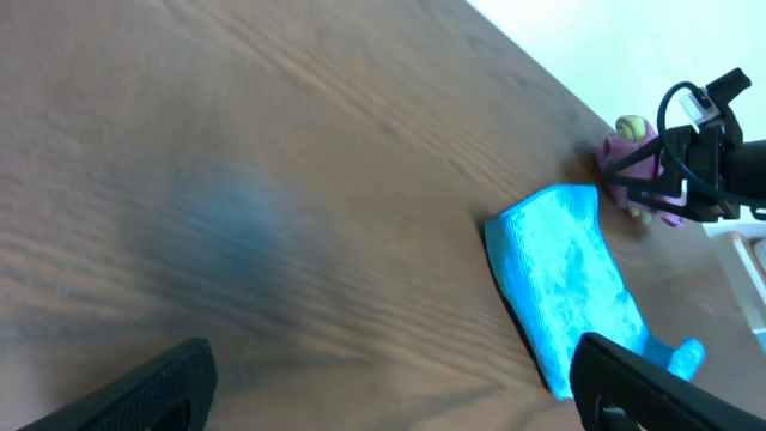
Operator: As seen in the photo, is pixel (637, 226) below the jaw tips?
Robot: No.
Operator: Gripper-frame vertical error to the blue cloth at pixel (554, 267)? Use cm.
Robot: The TCP, moving up or down in gripper coordinates to center on the blue cloth at pixel (554, 267), needs to go 13.2 cm down.
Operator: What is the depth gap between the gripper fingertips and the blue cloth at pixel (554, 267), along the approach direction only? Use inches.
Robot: Approx. 9.3 in.
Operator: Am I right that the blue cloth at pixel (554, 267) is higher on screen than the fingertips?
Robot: Yes.
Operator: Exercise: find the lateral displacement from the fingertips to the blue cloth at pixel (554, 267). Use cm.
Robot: 15.9 cm right to line up with the blue cloth at pixel (554, 267).
